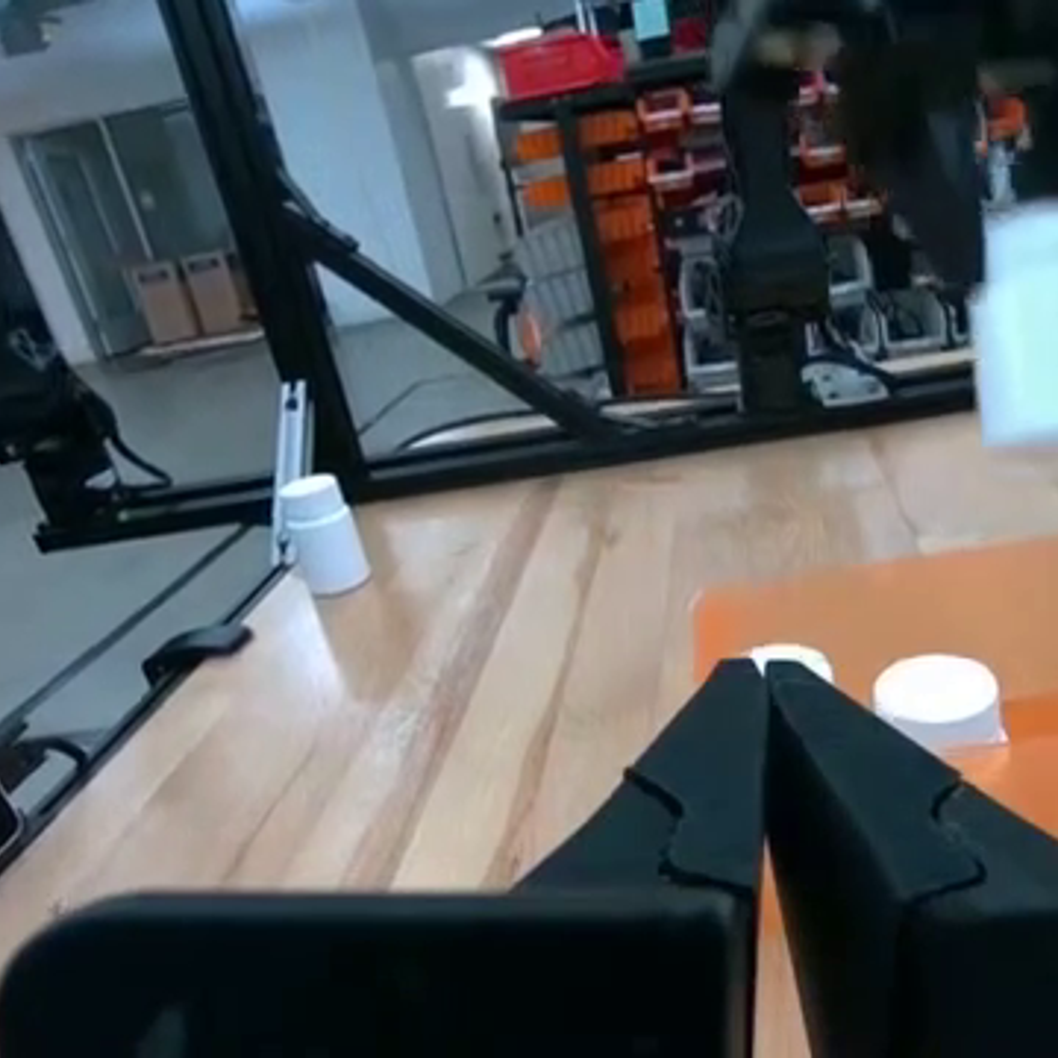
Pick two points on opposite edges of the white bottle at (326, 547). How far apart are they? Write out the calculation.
Actual size ≈ 7.6 cm
Edge pixels: (304, 480), (341, 592)
Apparent size = √((341 − 304)² + (592 − 480)²) = 118 px
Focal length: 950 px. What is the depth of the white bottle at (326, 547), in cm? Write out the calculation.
Depth = focal length × actual size / apparent size = 950 × 7.6 / 118 = 61.2 cm
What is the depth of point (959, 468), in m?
0.625
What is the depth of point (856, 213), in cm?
227.9
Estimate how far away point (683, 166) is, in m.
2.403
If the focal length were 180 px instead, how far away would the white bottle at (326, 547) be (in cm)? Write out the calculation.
Depth = focal length × actual size / apparent size = 180 × 7.6 / 118 = 11.6 cm
